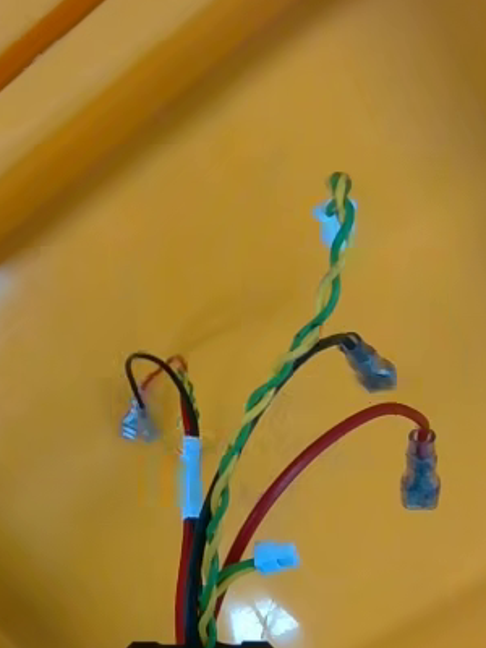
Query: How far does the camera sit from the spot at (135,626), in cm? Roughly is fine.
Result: about 27 centimeters
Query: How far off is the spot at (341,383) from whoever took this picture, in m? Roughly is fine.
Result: about 0.24 meters
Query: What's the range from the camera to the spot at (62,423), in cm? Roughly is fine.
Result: about 24 centimeters
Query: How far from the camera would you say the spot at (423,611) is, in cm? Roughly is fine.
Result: about 27 centimeters
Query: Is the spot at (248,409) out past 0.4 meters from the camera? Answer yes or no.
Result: no
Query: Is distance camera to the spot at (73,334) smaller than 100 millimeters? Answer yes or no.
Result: no
